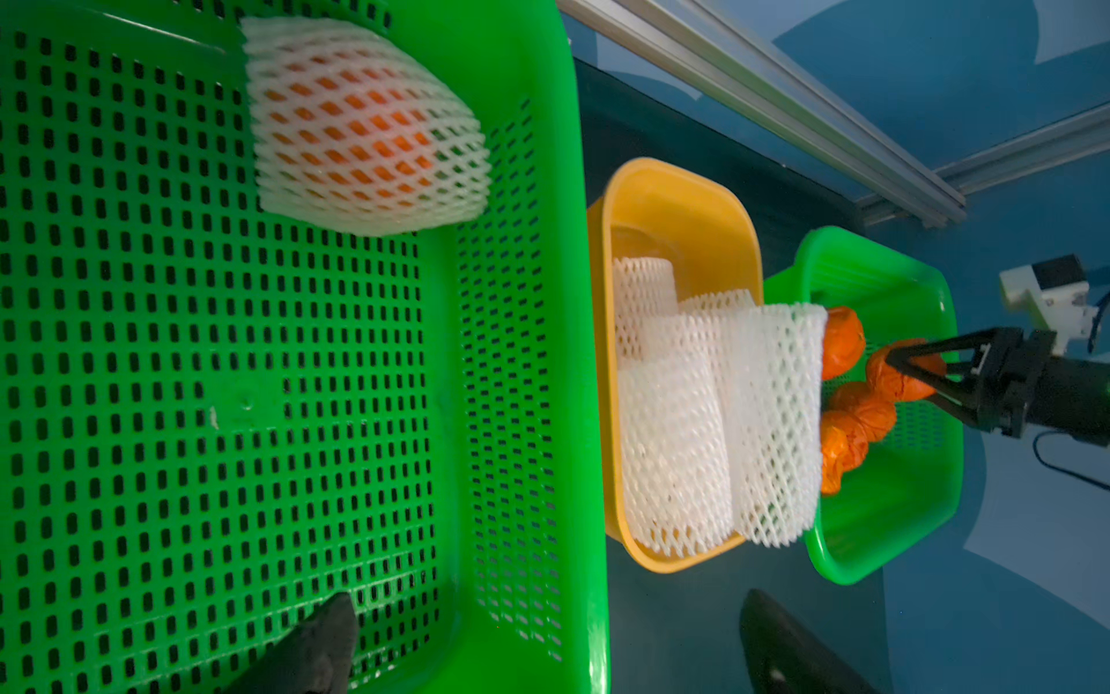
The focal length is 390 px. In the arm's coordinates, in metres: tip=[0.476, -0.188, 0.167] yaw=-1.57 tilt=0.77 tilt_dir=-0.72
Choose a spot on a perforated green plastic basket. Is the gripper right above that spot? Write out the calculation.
Perforated green plastic basket: pixel (302, 410)
Where the gripper would land: (409, 482)
Error right in the image ≈ -0.052 m
Error up in the image ≈ 0.038 m
Image right, in the arm's axes = (cos(yaw), sin(yaw)) = (cos(-1.57), sin(-1.57)) = (0.001, -1.000)
Image up, in the arm's axes = (-sin(yaw), cos(yaw)) = (1.000, 0.001)
Move = error right * image right + error up * image up = -0.052 * (0.001, -1.000) + 0.038 * (1.000, 0.001) = (0.038, 0.052) m
Goal = tip + move = (0.476, -0.188) + (0.038, 0.052) = (0.514, -0.136) m
Length of the move = sqrt(0.038^2 + 0.052^2) = 0.064 m
Lined up (within 0.02 m)? 0.064 >= 0.02, so no
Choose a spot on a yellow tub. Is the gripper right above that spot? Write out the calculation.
Yellow tub: pixel (665, 213)
Where the gripper would land: (409, 482)
Error right in the image ≈ 0.170 m
Error up in the image ≈ 0.173 m
Image right, in the arm's axes = (cos(yaw), sin(yaw)) = (cos(-1.57), sin(-1.57)) = (0.001, -1.000)
Image up, in the arm's axes = (-sin(yaw), cos(yaw)) = (1.000, 0.001)
Move = error right * image right + error up * image up = 0.170 * (0.001, -1.000) + 0.173 * (1.000, 0.001) = (0.173, -0.170) m
Goal = tip + move = (0.476, -0.188) + (0.173, -0.170) = (0.649, -0.358) m
Length of the move = sqrt(0.173^2 + (-0.170)^2) = 0.243 m
Lined up (within 0.02 m)? 0.243 >= 0.02, so no
